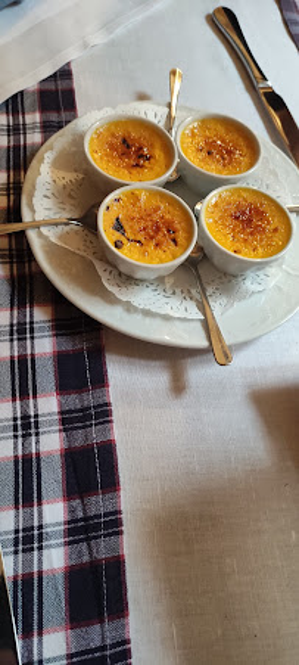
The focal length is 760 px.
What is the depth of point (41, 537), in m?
0.479
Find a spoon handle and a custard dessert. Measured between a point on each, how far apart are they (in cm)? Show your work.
Spoon handle: at (214, 328), depth ≈ 55.4 cm
Custard dessert: at (148, 226), depth ≈ 58.7 cm
Gap across the image ≈ 9.2 cm
Depth gap = 58.7 - 55.4 = 3.3 cm
Total distance = √(gap across the image² + depth gap²) = √(9.2² + 3.3²) = 9.8 cm
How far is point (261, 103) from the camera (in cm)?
73.3
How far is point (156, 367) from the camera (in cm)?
55.3
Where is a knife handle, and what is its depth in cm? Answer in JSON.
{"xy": [239, 43], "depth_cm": 77.3}
